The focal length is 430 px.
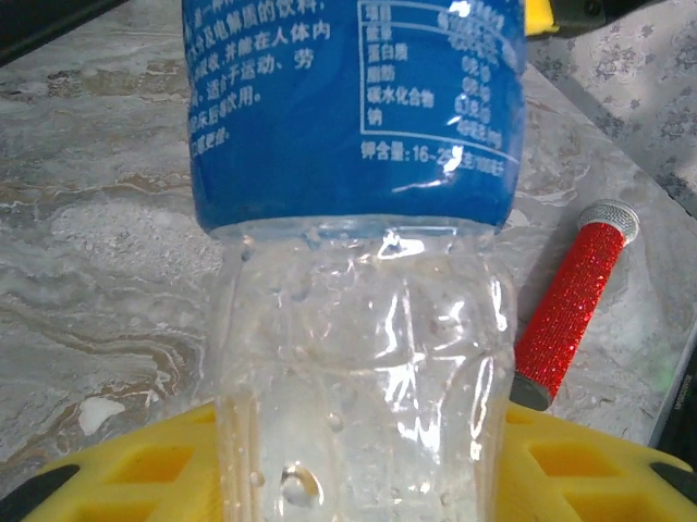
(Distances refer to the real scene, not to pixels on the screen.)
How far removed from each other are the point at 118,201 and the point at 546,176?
400 mm

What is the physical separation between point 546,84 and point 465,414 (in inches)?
22.55

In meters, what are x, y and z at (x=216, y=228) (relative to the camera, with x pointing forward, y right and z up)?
(0.068, -0.022, 0.005)

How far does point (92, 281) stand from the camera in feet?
0.853

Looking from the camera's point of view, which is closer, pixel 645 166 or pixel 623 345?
pixel 623 345

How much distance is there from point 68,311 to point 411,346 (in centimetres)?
25.7

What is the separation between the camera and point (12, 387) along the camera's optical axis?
0.225 m

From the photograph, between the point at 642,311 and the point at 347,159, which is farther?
the point at 642,311

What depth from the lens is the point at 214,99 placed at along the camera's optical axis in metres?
0.065

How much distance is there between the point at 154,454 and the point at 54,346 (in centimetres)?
21.7

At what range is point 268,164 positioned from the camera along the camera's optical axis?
6.1 centimetres

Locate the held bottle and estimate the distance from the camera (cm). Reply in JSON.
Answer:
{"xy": [357, 294], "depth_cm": 6.1}

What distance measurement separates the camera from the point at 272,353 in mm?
61

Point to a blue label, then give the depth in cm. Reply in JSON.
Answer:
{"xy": [349, 110], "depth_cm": 5.8}

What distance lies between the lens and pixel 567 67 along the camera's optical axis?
1.933 feet

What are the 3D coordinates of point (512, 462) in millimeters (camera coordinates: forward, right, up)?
(66, 25, -31)

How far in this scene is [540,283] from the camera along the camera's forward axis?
15.00 inches

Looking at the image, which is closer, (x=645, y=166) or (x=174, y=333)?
(x=174, y=333)

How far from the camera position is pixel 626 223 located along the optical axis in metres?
0.383
